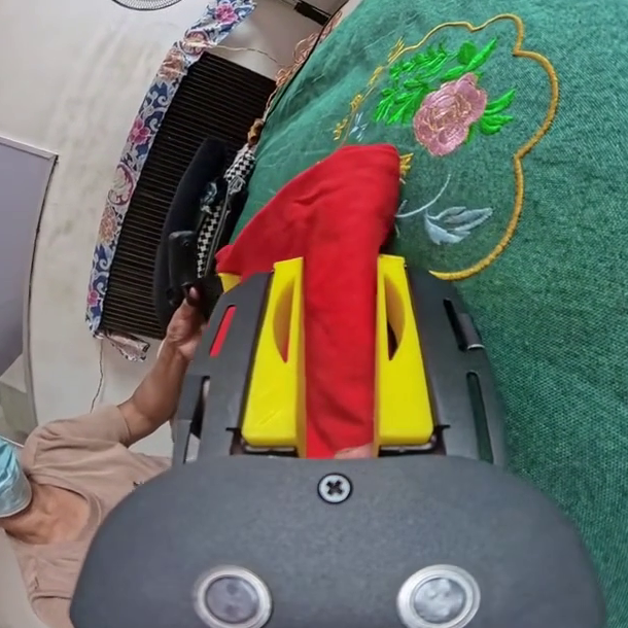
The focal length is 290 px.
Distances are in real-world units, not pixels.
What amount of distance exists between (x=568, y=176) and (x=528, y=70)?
121 mm

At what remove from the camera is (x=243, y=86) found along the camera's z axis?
4.815 feet

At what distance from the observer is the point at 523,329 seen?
15.2cm

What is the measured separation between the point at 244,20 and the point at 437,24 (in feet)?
6.626

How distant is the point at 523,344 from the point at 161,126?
2.042 m

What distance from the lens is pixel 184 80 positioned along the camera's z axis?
1340mm

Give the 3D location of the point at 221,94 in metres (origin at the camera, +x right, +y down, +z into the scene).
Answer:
(-0.629, -1.359, 1.449)

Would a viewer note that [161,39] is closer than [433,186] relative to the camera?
No

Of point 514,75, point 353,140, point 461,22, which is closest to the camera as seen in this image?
point 514,75

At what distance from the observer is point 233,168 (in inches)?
45.63

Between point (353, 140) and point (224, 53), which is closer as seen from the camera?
point (353, 140)

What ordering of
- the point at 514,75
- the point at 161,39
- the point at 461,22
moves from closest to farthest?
the point at 514,75, the point at 461,22, the point at 161,39

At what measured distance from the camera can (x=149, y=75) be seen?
1.352 meters

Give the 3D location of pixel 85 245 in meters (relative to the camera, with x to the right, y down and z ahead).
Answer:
(-1.612, -0.408, 1.643)

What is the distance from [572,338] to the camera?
4.80 inches

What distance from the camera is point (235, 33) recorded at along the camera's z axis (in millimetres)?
1324

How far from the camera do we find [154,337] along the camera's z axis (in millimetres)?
1957

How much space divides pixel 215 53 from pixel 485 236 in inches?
83.95

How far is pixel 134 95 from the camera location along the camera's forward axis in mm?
1379

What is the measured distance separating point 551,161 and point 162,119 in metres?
2.008

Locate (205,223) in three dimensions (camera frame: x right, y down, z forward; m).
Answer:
(-0.467, -0.367, 1.140)

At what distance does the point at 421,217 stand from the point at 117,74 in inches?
91.06
